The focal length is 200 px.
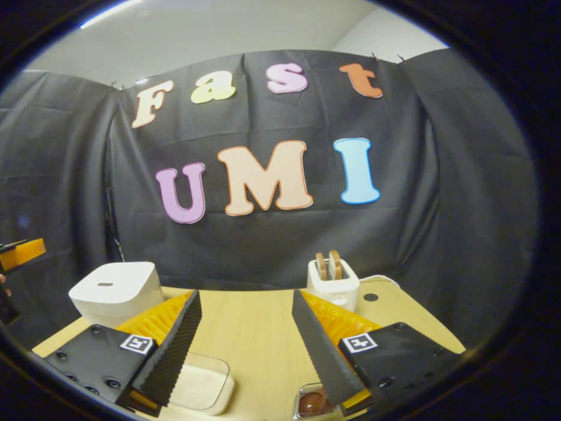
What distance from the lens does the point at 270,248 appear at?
793 millimetres

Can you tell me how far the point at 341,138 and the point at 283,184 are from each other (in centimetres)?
34.7

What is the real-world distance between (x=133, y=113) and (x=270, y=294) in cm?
116.7

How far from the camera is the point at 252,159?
2.485 ft

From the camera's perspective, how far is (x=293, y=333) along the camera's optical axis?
428 mm

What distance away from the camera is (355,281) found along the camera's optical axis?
438 millimetres

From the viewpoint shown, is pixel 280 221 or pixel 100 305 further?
pixel 280 221

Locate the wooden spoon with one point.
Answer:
(314, 403)

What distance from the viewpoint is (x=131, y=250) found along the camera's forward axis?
71.7 cm

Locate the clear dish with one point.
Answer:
(198, 386)

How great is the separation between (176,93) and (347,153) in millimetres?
861

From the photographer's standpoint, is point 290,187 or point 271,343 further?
point 290,187

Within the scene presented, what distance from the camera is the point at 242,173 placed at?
29.93 inches

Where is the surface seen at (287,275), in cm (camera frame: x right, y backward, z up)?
(3.5, -79.7, -31.3)

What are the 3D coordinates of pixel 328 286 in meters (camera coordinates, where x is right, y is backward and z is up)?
(0.125, -0.436, -0.207)

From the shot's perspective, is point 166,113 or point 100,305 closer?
point 100,305

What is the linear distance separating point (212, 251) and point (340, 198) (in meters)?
0.597

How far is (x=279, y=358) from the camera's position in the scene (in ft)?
1.084

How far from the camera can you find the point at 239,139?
745mm
